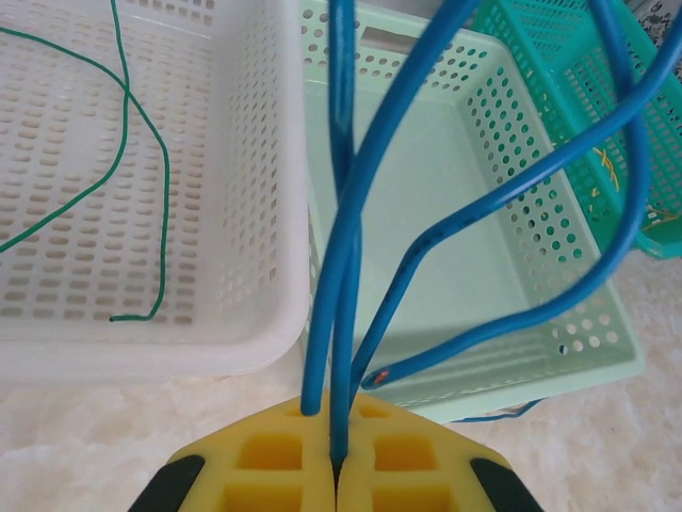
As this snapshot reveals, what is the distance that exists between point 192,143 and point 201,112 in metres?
0.033

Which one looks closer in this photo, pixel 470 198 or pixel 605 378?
pixel 605 378

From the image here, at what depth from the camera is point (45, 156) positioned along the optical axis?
281 millimetres

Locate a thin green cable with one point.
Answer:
[165, 213]

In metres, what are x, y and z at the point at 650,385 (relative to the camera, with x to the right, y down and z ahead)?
(0.328, 0.131, 0.429)

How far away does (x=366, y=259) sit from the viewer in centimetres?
35.2

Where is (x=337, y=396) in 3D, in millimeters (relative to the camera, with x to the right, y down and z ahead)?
(1, 23, 71)

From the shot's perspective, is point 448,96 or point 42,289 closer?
point 42,289

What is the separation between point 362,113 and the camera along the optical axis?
420 mm

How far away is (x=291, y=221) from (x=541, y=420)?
29.3 centimetres

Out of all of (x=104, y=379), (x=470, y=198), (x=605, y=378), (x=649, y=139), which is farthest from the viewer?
(x=649, y=139)

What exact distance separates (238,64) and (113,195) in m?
0.144

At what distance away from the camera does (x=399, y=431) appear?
0.238ft

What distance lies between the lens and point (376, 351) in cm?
32.3

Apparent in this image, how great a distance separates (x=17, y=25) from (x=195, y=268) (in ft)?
0.755

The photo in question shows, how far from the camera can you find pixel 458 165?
1.458 ft

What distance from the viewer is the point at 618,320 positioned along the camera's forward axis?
0.329 m

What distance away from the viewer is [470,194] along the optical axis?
43.3cm
